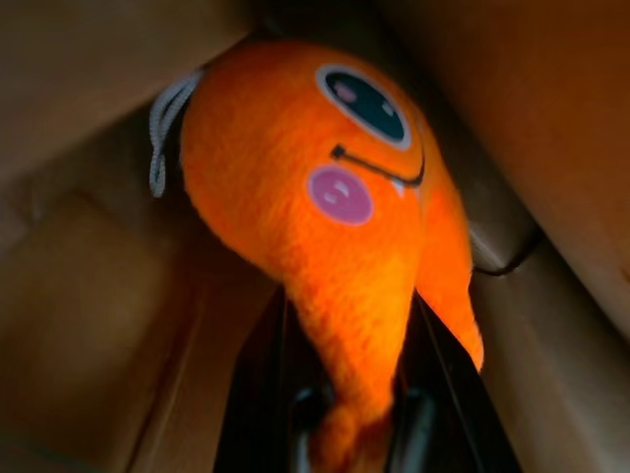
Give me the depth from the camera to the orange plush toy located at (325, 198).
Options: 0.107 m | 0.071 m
0.071 m
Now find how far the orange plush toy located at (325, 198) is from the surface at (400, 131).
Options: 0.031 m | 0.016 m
0.031 m
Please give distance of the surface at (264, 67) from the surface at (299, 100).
0.013 m
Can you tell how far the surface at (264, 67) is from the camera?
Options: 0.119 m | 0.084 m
0.084 m
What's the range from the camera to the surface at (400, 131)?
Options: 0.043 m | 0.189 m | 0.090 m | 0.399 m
0.090 m
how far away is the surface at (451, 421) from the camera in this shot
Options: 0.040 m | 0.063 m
0.063 m
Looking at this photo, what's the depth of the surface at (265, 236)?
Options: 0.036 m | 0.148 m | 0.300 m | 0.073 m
0.073 m
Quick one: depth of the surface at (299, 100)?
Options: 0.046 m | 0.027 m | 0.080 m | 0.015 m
0.080 m
